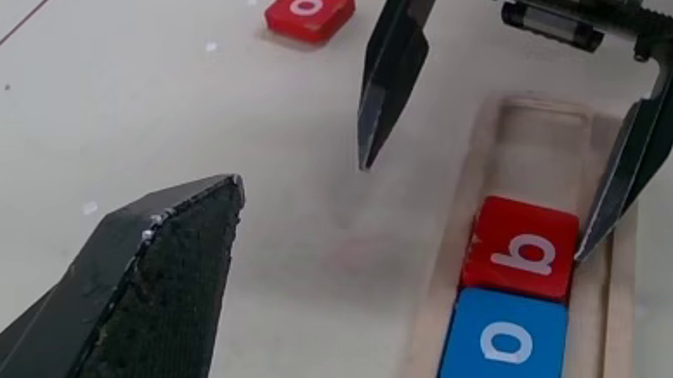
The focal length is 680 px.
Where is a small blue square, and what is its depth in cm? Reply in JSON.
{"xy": [503, 354], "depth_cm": 18.5}
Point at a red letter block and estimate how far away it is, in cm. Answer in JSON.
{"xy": [311, 11], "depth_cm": 29.1}
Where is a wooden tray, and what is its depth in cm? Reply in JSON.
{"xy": [538, 149], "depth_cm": 24.3}
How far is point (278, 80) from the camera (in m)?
0.275
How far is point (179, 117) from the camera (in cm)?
26.2
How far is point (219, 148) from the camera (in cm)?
25.0
